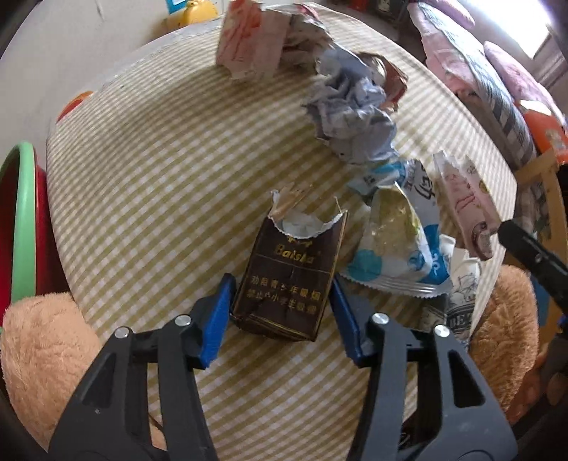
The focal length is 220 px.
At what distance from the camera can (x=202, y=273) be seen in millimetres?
127

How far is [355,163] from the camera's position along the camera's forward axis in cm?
14.8

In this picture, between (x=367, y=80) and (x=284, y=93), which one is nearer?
(x=367, y=80)

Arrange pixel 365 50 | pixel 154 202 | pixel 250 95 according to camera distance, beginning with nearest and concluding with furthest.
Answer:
pixel 154 202 → pixel 250 95 → pixel 365 50

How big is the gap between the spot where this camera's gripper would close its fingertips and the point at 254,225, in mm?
39

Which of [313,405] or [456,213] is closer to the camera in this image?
[313,405]

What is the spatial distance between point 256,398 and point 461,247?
21.3cm

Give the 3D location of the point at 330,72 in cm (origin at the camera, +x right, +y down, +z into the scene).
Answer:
(3.0, -9.6, 11.3)

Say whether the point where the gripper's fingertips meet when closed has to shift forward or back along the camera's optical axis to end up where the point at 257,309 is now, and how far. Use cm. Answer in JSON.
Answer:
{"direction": "back", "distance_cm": 2.7}

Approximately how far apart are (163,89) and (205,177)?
4.89 inches

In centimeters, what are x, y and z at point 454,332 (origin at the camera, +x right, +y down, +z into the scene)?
(10.9, 6.9, 9.3)

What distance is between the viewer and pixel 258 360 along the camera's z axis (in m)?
0.116

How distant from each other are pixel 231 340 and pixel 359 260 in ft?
0.310

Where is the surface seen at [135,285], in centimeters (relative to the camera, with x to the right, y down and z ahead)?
(-9.8, 4.2, 11.8)

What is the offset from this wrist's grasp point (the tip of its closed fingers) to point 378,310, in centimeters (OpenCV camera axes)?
(6.6, 2.6, 0.2)

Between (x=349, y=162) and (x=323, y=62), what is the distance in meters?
0.077

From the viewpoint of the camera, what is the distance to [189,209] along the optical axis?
137mm

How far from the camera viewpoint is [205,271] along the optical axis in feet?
0.420

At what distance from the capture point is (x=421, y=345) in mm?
62

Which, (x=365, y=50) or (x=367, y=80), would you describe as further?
(x=365, y=50)

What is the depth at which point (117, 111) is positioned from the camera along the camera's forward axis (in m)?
0.153

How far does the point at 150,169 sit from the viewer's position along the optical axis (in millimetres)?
141

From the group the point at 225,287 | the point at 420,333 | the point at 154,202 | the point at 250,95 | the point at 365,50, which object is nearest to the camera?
the point at 420,333

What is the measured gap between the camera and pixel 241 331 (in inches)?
4.76

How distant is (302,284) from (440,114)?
283 mm

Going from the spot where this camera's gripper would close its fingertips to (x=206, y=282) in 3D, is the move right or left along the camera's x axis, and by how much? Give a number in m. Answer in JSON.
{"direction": "left", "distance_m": 0.047}

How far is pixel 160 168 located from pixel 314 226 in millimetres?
120
